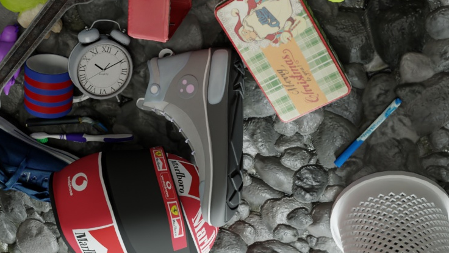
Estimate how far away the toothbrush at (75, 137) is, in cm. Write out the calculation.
Edge pixels: (31, 137), (133, 137)
Actual span parallel to the image plane ≈ 17.3 cm
Apparent span = 133 − 31 = 102 px
Focal length ≈ 560 px
Depth = focal length × actual span / apparent span = 560 × 17.3 / 102 = 95.0 cm
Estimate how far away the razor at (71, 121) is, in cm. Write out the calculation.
Edge pixels: (26, 121), (105, 126)
Actual span parallel to the image plane ≈ 13.3 cm
Apparent span = √((105 − 26)² + (126 − 121)²) = 79 px
Depth = focal length × actual span / apparent span = 560 × 13.3 / 79 = 94.3 cm
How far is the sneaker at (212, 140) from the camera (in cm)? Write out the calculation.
Edge pixels: (214, 48), (214, 226)
Actual span parallel to the image plane ≈ 25.7 cm
Apparent span = 226 − 48 = 178 px
Depth = focal length × actual span / apparent span = 560 × 25.7 / 178 = 80.9 cm
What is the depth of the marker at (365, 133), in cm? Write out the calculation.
Edge pixels: (401, 99), (335, 165)
Actual span parallel to the image plane ≈ 14.1 cm
Apparent span = √((401 − 335)² + (165 − 99)²) = 93 px
Depth = focal length × actual span / apparent span = 560 × 14.1 / 93 = 84.9 cm
